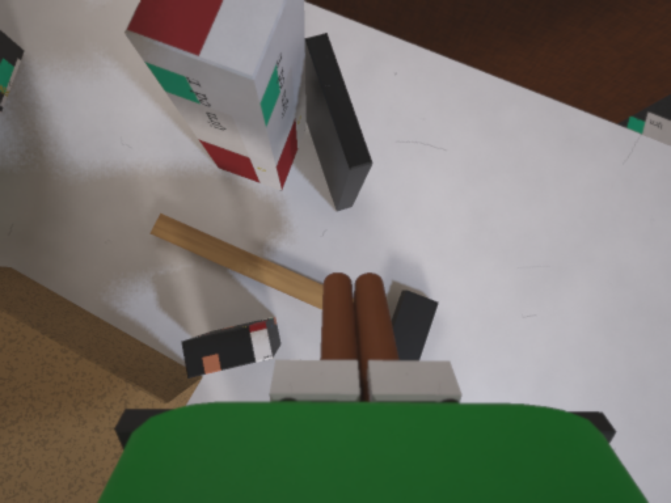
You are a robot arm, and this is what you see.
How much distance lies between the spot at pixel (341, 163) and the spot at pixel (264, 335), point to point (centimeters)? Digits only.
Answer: 8.8
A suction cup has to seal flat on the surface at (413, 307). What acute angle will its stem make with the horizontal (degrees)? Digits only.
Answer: 90
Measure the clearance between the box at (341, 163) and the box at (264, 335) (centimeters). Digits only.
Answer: 7.6
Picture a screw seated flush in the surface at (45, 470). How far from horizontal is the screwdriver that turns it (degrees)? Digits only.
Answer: 90
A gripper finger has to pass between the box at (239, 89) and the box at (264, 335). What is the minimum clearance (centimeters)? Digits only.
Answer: 7.9
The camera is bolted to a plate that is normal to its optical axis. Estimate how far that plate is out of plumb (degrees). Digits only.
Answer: 82
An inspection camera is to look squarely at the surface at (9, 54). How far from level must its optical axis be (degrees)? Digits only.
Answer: 0
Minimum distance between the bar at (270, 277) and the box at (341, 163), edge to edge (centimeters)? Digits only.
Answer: 4.7
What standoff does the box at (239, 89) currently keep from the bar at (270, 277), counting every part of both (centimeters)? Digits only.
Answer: 4.1
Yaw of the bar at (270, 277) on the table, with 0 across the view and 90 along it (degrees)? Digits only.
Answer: 24
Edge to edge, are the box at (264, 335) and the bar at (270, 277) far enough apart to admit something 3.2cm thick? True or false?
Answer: False.
